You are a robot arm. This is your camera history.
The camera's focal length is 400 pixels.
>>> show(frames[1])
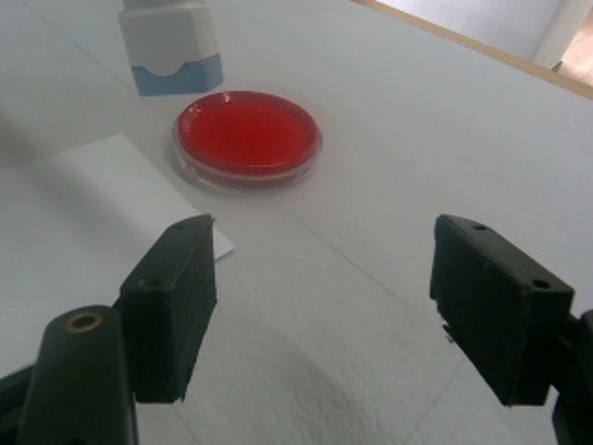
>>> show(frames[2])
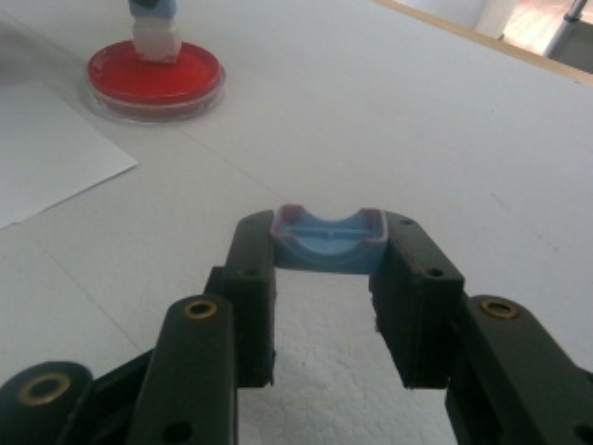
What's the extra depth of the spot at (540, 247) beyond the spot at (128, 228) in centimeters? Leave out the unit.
2.7
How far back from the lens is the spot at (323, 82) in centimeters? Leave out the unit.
27.9
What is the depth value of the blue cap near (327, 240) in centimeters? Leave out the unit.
8.2
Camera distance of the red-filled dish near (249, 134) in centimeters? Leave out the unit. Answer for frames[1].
21.5
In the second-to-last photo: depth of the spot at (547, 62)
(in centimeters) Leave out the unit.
167.9
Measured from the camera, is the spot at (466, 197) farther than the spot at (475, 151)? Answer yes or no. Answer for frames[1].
no
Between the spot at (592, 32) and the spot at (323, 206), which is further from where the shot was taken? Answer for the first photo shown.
spot at (592, 32)
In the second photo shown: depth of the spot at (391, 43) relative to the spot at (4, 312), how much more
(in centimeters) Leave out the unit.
21.2
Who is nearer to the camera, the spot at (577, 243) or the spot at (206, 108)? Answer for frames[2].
spot at (577, 243)
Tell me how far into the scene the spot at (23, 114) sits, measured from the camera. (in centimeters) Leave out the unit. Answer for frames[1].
22.3
